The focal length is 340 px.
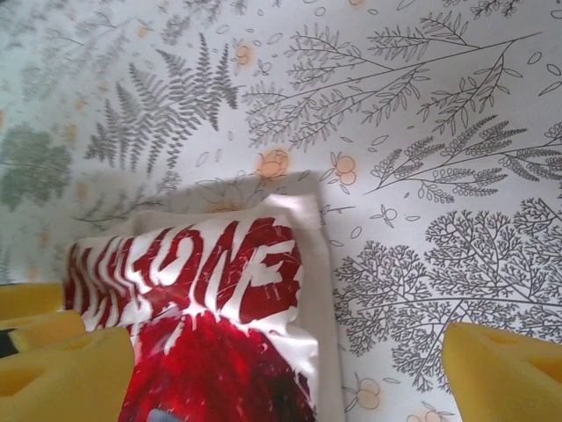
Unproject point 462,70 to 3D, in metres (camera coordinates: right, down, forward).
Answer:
(0.087, -0.068, 0.166)

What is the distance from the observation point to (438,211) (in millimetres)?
165

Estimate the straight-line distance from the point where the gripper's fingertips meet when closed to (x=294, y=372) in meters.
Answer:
0.06

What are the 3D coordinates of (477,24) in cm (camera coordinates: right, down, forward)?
(9.4, -9.1, 16.5)

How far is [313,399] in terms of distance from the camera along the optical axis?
0.14 meters

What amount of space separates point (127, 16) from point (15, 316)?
24.9cm

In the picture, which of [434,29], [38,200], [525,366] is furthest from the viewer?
[38,200]

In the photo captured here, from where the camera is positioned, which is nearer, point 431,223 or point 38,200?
point 431,223

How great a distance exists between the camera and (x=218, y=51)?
0.24 meters

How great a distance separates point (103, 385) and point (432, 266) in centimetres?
14.2

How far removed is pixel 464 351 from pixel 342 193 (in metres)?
0.11

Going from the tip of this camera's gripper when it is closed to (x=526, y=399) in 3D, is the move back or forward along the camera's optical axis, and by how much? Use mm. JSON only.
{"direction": "back", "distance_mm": 30}

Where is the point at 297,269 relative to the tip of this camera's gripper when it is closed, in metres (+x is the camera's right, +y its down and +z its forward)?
(0.005, -0.009, 0.065)

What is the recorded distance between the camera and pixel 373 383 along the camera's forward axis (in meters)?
0.17

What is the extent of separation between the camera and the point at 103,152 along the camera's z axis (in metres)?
0.28

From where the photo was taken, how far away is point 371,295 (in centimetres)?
17.4

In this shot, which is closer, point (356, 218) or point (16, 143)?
point (356, 218)

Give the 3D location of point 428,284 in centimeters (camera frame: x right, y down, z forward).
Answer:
(7.0, 3.5, 16.3)

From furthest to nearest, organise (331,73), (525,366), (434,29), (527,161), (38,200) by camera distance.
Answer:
(38,200) > (331,73) > (434,29) > (527,161) > (525,366)

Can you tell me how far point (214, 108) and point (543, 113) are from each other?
7.23 inches

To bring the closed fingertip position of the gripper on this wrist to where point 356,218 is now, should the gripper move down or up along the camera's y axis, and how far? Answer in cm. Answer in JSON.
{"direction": "up", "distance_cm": 3.2}

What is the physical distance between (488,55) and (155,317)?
8.72 inches

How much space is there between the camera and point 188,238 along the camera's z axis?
173 mm

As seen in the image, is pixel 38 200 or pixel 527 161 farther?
pixel 38 200

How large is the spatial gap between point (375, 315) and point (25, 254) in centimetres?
32.1

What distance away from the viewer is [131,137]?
0.27 meters

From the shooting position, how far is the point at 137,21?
0.28m
